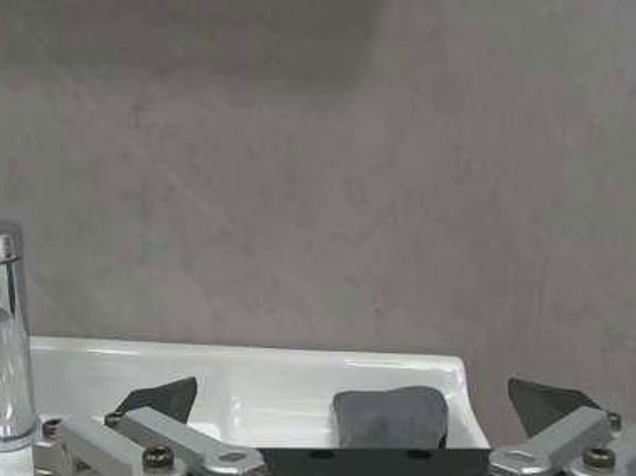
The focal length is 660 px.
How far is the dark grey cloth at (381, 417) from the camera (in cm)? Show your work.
Real size: about 9.2 cm
Opposite edges: (337, 417), (446, 417)
Size in the image = 446 - 337 = 109 px
Distance from the camera = focal length * real size / size in the image = 660 * 9.2 / 109 = 55.7 cm
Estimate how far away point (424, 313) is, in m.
0.63
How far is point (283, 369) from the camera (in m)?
0.61
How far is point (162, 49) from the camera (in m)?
0.56
